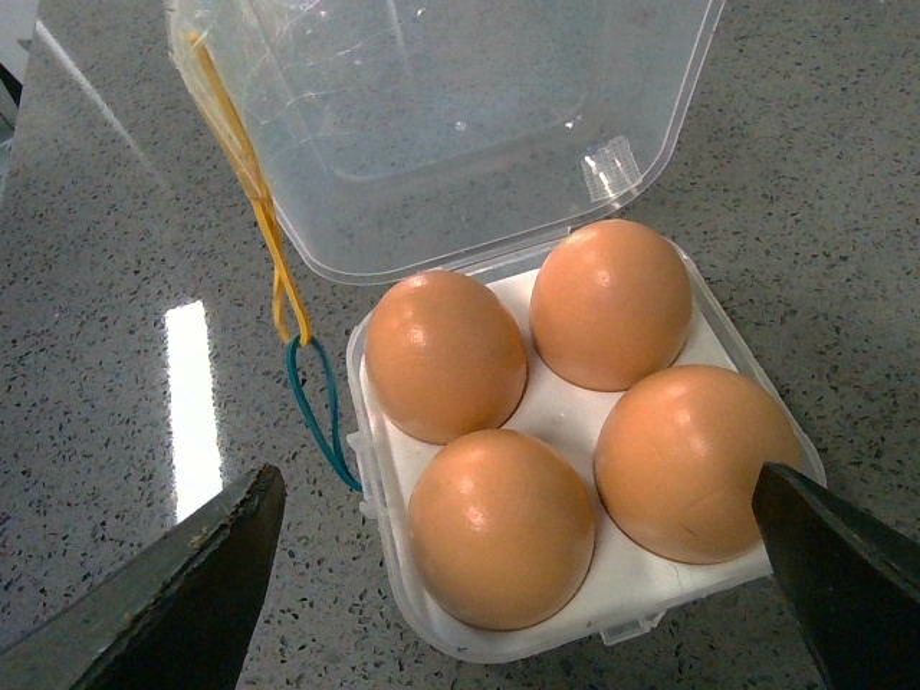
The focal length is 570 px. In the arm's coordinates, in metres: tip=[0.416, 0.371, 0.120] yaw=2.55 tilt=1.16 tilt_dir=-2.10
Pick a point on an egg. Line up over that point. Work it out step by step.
Egg: pixel (499, 509)
Going straight down, the gripper lands at: (509, 508)
Error right in the image ~ -0.001 m
Error up in the image ~ 0.000 m
Image right, in the arm's axes = (cos(yaw), sin(yaw)) = (cos(2.55), sin(2.55)) = (-0.830, 0.558)
Image up, in the arm's axes = (-sin(yaw), cos(yaw)) = (-0.558, -0.830)
Move = error right * image right + error up * image up = -0.001 * (-0.830, 0.558) + 0.000 * (-0.558, -0.830) = (0.001, -0.001) m
New position = tip + move = (0.416, 0.371) + (0.001, -0.001) = (0.417, 0.370) m
Distance to move = sqrt(0.001**2 + (-0.001)**2) = 0.001 m
Lined up before moving (within 0.02 m)? 0.001 < 0.02, so yes
